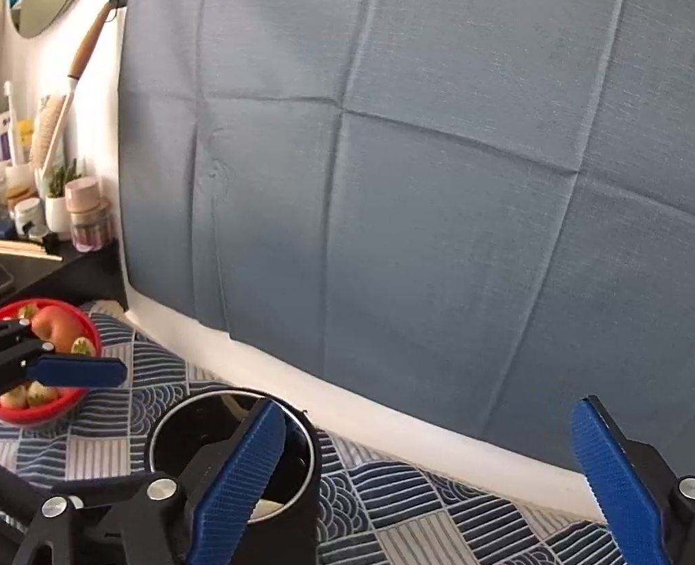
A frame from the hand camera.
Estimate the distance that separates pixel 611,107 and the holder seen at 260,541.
0.369m
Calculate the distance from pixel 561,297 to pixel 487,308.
0.068m
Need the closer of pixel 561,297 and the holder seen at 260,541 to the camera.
The holder seen at 260,541
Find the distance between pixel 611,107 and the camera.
0.250m
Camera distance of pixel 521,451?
0.410m
